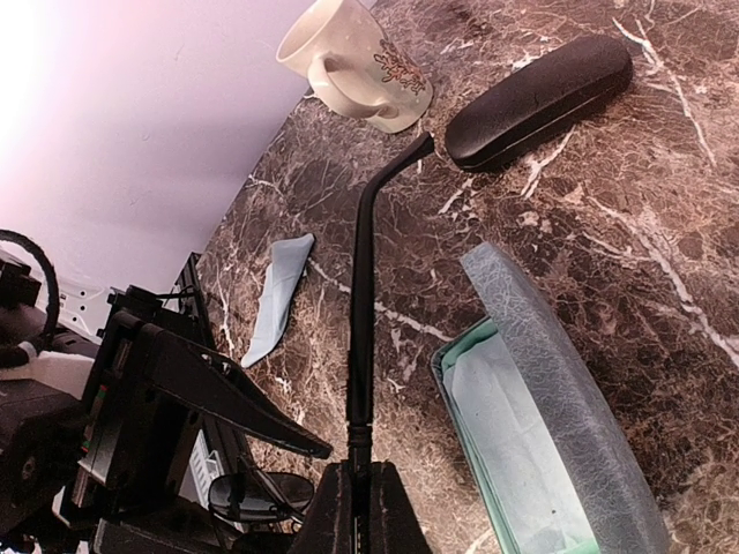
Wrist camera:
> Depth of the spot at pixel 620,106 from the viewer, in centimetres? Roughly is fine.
22 centimetres.
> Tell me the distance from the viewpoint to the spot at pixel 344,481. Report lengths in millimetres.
81 millimetres.
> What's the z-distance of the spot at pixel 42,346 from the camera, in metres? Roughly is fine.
0.15 metres.
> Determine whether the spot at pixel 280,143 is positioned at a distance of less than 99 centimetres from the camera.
Yes.
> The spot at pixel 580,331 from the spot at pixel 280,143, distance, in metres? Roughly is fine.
0.53 metres.
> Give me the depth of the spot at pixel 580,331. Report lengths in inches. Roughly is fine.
8 inches.
